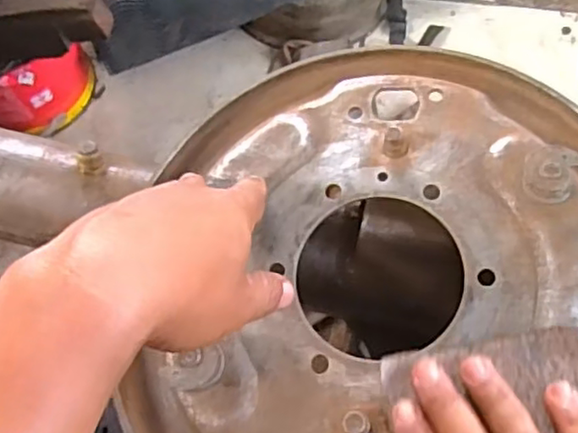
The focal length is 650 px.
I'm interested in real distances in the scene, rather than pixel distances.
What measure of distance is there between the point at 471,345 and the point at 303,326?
0.088m

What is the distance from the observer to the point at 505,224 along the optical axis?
351 millimetres

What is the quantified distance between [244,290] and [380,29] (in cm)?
63.8

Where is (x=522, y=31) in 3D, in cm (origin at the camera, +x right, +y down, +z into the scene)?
(31.2, -24.7, 82.7)

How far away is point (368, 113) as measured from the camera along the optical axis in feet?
1.298

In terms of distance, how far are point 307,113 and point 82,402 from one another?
9.27 inches

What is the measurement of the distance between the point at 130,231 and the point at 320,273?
0.601 feet

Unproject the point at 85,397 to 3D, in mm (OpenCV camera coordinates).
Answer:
(-66, 58, 221)

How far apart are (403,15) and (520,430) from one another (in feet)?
2.145

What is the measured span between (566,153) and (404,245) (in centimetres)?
10.3

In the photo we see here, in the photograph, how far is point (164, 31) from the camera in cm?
73.6

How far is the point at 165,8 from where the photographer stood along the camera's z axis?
28.86 inches

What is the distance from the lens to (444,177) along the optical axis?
37.0 cm

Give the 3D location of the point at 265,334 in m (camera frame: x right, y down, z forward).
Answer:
(-0.012, 0.062, 0.356)

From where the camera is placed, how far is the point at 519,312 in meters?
0.334

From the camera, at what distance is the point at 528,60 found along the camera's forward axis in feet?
2.677

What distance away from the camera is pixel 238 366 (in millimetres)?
350

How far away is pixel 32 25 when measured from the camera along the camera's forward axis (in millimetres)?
614
